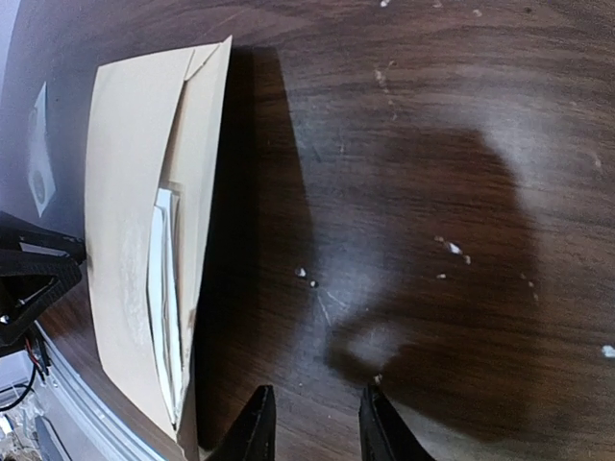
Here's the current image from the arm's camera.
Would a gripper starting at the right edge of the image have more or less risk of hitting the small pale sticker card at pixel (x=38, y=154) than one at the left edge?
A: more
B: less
B
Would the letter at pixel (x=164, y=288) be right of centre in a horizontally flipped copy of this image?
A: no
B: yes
B
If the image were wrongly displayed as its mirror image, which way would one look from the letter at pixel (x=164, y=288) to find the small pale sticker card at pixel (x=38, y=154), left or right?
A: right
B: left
A
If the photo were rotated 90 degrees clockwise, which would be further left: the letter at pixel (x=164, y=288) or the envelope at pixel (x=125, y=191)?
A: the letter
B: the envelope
A
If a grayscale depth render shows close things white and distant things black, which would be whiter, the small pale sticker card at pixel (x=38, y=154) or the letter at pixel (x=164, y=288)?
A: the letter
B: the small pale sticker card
A
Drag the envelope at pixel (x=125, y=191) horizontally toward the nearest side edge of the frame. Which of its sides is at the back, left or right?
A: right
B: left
A
